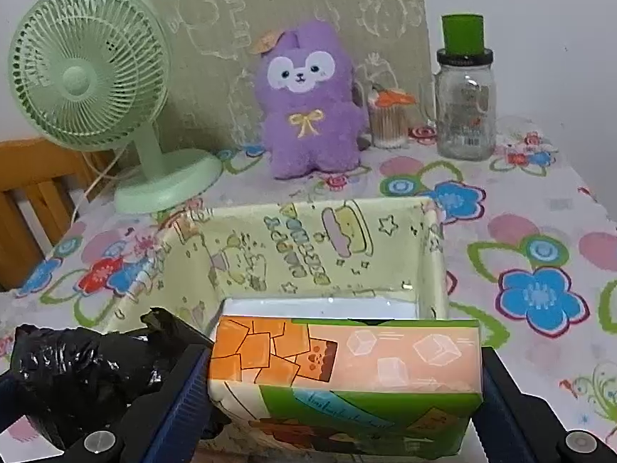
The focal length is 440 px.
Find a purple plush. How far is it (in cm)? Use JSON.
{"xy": [314, 124], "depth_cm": 53.7}
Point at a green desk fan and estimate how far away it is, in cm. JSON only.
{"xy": [88, 60], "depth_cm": 39.6}
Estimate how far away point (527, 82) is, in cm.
61.9
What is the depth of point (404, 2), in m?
0.562
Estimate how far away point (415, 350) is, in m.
0.104
